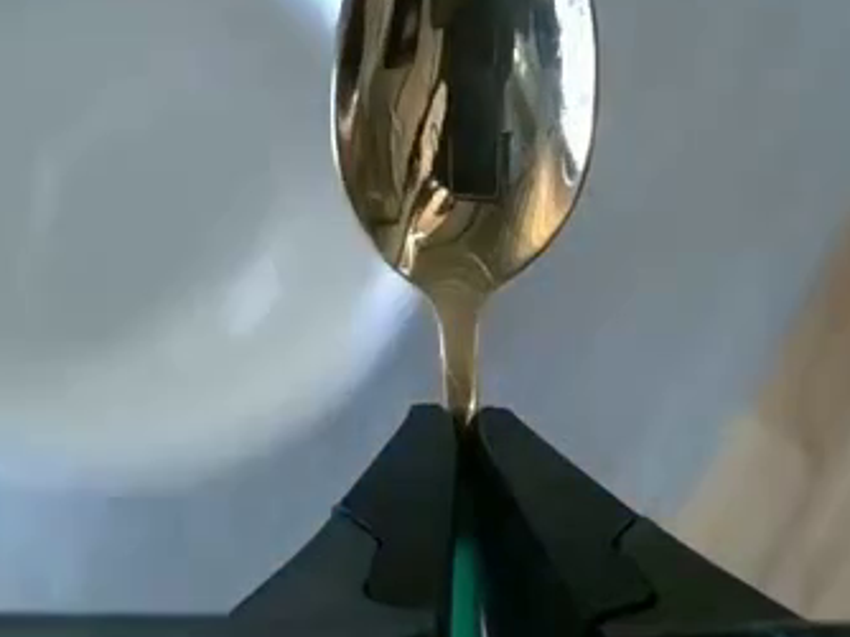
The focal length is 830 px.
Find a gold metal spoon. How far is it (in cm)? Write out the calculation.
Position in the image: (469, 21)
Opposite edges: (335, 126), (589, 144)
Apparent size = √((589 − 335)² + (144 − 126)²) = 255 px
True size ≈ 3.2 cm
Depth = focal length × true size / apparent size = 830 × 3.2 / 255 = 10.4 cm
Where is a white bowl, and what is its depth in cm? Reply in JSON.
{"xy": [95, 291], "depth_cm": 26.2}
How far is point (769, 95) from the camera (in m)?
0.302
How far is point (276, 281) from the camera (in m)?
0.270
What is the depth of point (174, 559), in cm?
25.4
